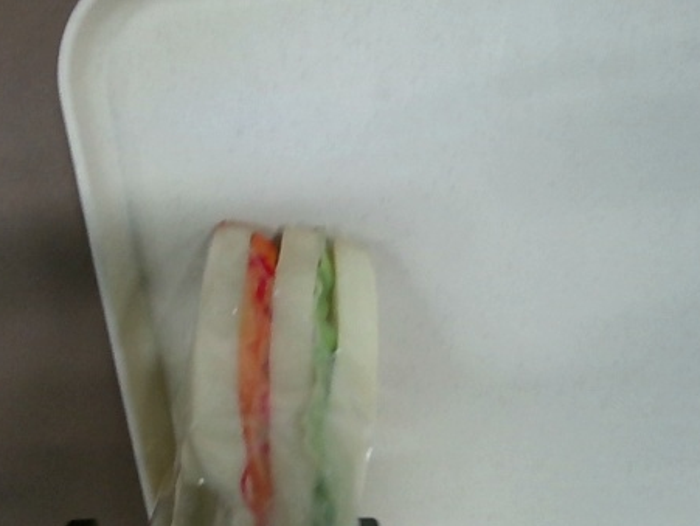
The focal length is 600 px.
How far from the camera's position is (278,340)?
0.513ft

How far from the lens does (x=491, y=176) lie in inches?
7.90

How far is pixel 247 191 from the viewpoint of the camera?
190 millimetres

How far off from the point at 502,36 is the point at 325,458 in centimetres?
13.9

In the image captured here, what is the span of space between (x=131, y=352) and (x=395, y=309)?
88 millimetres

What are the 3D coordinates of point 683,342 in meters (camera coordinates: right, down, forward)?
(0.117, 0.028, 0.218)

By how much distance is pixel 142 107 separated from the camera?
0.600 ft

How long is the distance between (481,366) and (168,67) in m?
0.14

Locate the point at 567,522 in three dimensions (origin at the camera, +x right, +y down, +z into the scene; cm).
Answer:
(8.0, 9.6, 22.3)

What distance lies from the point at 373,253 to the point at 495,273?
1.66 inches

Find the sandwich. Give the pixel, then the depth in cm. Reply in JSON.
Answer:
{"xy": [280, 390], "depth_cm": 14.7}

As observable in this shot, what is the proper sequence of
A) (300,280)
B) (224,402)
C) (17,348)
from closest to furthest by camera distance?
(224,402) < (300,280) < (17,348)

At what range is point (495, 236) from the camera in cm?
20.4

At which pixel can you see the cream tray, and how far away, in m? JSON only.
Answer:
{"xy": [551, 157], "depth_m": 0.203}

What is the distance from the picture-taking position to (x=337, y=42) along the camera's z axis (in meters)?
0.19

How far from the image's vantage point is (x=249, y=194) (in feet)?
0.62

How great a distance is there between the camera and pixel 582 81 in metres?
0.20

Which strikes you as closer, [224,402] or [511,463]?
[224,402]

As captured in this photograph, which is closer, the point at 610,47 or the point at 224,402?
the point at 224,402
